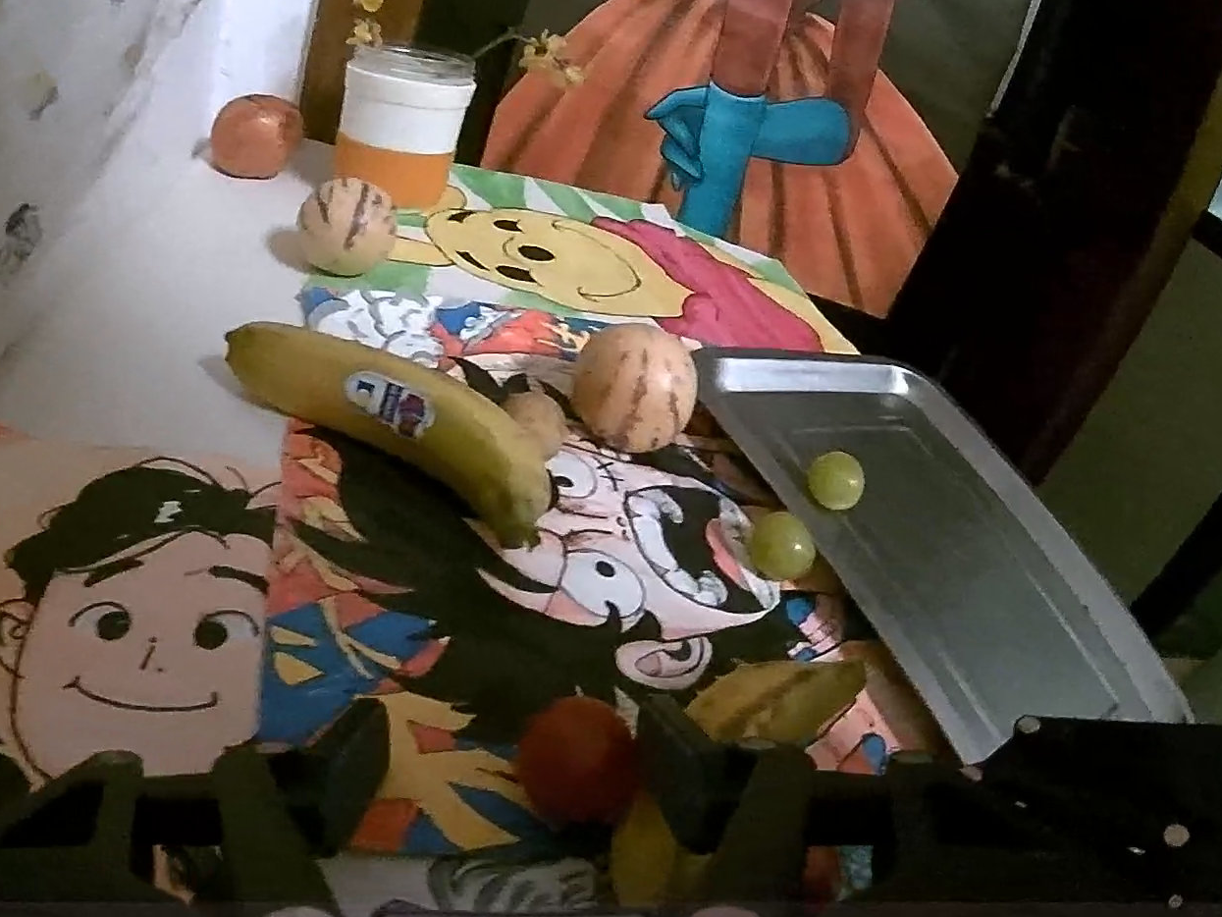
Suppose the metal tray at [977, 591] gets bumped rightward in the photo. Does that move it toward the centre? Answer in JSON.
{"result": "no"}
I want a half-size crop that includes the part of the cartoon-print cloth at [394, 600]. Which half do I discard, right or left? Answer in JSON.
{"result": "right"}
With sorted(objs, key=lambda o: o.x), would the cartoon-print cloth at [394, 600] appear before or after a detection at the image's centre column? Answer in JSON.
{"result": "before"}
Which side should I shove the metal tray at [977, 591] from, left or right, so it slides out of the frame across the closer side edge? Answer in JSON.
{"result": "left"}
Which of the tan striped fruit at [633, 391] or the reddish fruit at [573, 750] would a wiper moving downward from the image's top border reach sooner? Answer in JSON.
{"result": "the tan striped fruit"}
Moving straight at a fixed speed, which of the reddish fruit at [573, 750] or the tan striped fruit at [633, 391] would take the camera fewer seconds to touch? Answer in JSON.
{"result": "the reddish fruit"}
